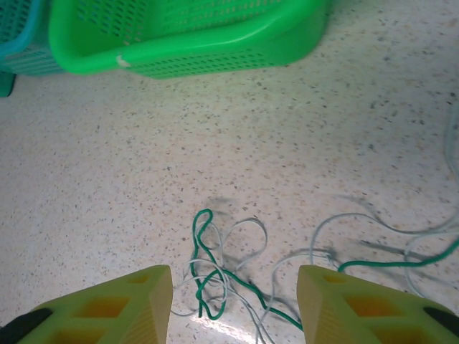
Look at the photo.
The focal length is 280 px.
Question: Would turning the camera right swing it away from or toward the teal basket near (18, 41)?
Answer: away from

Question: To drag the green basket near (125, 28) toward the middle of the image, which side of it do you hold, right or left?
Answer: right

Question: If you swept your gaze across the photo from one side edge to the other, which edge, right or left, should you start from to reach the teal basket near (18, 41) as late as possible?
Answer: right

